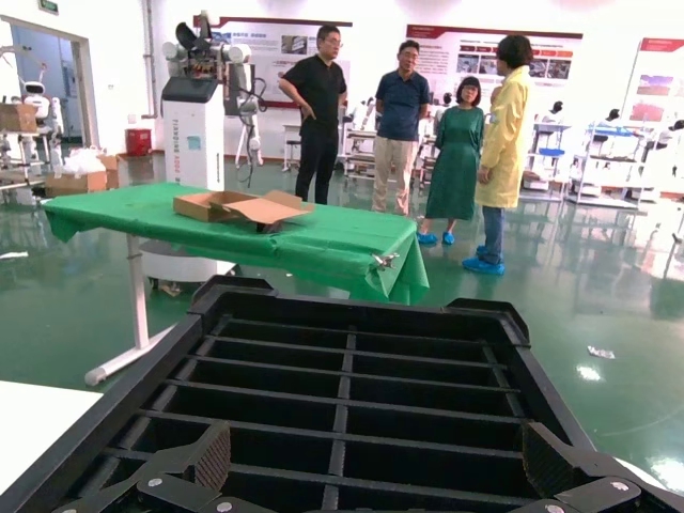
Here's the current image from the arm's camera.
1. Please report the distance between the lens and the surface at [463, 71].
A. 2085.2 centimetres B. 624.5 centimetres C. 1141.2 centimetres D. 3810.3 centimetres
B
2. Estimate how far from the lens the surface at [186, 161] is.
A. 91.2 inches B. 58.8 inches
A
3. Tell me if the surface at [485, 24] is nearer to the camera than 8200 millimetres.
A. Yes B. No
A
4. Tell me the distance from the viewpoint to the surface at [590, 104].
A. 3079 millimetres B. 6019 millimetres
B
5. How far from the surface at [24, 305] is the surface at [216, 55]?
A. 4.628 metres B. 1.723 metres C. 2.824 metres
B
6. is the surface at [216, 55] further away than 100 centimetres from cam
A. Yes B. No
A
